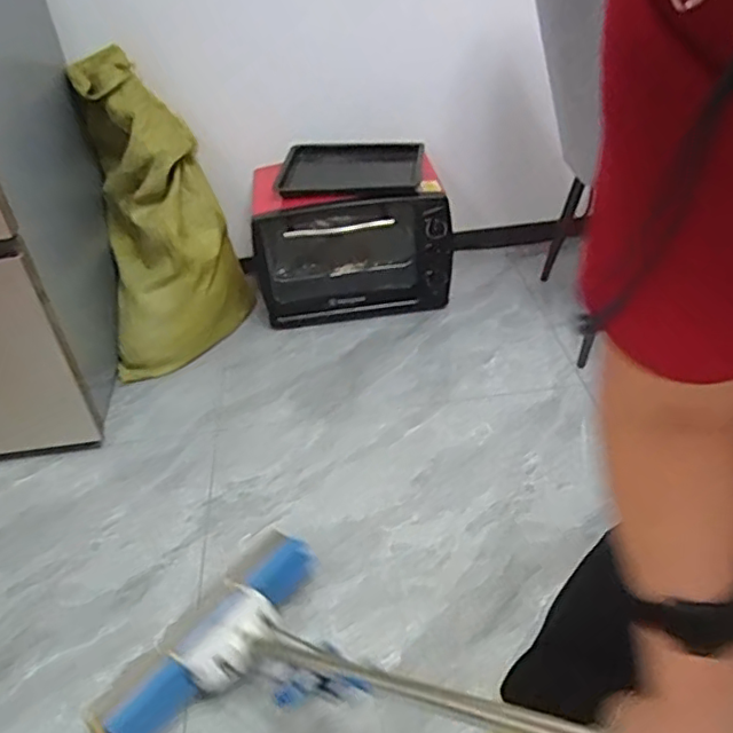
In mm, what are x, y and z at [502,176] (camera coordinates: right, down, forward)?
(364, -509, 1782)

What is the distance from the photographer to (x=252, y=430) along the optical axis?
53.63 inches

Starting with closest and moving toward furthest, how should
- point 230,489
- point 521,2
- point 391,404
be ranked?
point 230,489 → point 391,404 → point 521,2

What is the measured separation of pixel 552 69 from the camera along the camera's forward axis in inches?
46.44

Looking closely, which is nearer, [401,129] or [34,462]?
[34,462]

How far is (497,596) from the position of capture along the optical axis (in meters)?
1.026

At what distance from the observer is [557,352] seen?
1460 millimetres

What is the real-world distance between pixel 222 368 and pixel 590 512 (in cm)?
84.7

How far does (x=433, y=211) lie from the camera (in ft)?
4.887

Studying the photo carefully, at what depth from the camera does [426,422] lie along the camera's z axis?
134.0 centimetres

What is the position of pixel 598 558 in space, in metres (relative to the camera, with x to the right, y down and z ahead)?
(0.244, 0.202, 0.699)

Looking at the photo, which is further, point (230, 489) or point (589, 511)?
point (230, 489)

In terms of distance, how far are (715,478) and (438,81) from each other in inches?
56.82

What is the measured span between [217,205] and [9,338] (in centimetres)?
55.4

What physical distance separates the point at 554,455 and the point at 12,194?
1275 millimetres

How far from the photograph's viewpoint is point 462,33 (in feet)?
5.128

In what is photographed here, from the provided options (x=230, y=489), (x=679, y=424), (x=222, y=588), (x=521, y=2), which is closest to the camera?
(x=679, y=424)

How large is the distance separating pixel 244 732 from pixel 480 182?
1389mm

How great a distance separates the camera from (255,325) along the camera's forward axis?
1621 millimetres

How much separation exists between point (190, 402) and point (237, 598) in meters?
0.567

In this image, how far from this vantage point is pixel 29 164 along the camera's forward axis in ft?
4.797

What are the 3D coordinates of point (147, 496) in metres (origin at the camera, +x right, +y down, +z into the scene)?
(-0.410, 0.243, 1.242)

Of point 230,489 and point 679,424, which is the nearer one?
point 679,424
